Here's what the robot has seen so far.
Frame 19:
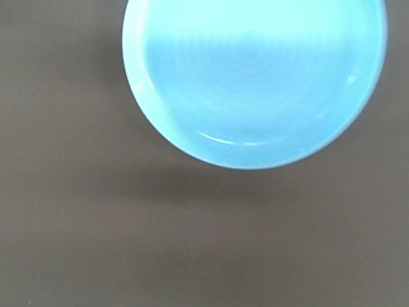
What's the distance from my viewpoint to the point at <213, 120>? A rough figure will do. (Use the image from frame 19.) The picture puts the point at <213, 120> at a depth of 37 cm.
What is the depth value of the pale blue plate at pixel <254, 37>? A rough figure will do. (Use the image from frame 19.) The pale blue plate at pixel <254, 37> sits 35 cm from the camera.
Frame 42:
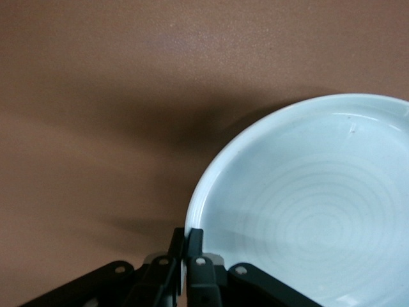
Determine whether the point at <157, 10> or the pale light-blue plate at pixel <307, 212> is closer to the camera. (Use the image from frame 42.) Comparing the point at <157, 10> with the pale light-blue plate at pixel <307, 212>, the nearer to the camera is the point at <157, 10>.
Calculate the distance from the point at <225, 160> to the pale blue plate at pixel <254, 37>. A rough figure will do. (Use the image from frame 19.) Measured point to point, the point at <225, 160> and the pale blue plate at pixel <254, 37> are 10 cm apart.
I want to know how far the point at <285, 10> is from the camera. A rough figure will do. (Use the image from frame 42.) The depth at the point at <285, 10> is 13 cm.
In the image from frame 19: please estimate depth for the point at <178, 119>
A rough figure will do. The picture puts the point at <178, 119> at a depth of 37 cm.
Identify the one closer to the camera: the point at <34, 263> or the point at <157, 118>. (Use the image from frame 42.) Looking at the point at <34, 263> and the point at <157, 118>, the camera sits closer to the point at <157, 118>.
